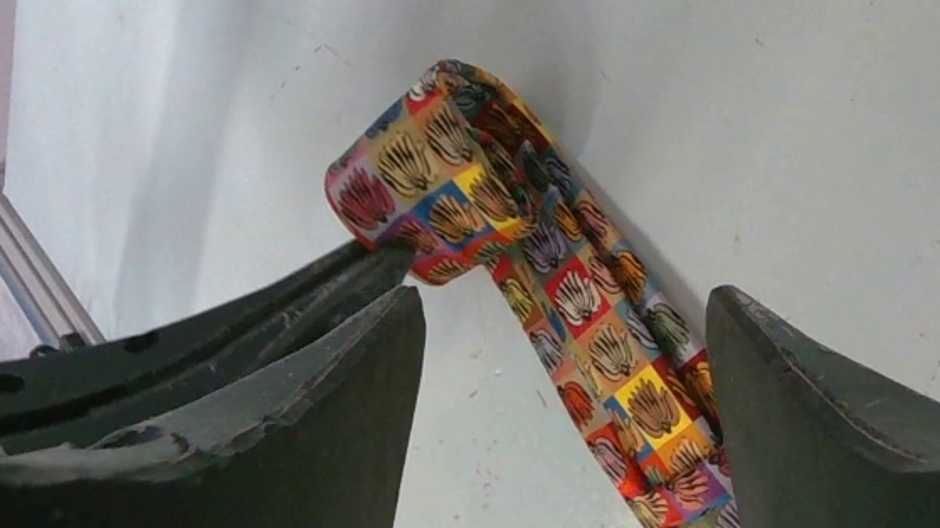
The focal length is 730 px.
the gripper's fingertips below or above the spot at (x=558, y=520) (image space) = Above
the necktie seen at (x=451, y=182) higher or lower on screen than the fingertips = Higher
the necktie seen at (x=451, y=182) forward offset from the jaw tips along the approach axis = 7.2cm
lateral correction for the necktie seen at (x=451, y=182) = Left
